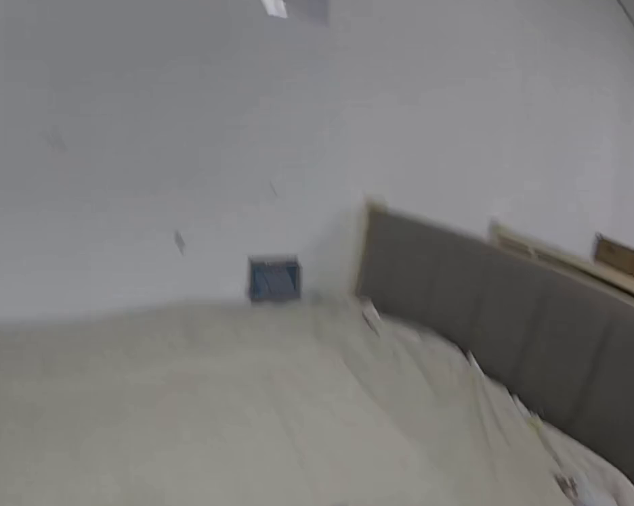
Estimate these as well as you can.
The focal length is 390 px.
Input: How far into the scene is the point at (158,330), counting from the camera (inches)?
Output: Approximately 34.6 inches.
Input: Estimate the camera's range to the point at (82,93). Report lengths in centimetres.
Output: Somewhere near 83.9 centimetres.
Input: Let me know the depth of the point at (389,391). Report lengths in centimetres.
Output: About 73.4 centimetres from the camera.
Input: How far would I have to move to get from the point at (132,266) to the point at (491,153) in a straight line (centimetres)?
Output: approx 159.2 centimetres
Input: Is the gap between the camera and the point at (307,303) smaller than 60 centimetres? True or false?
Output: False.
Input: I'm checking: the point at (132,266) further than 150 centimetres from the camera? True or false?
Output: False.
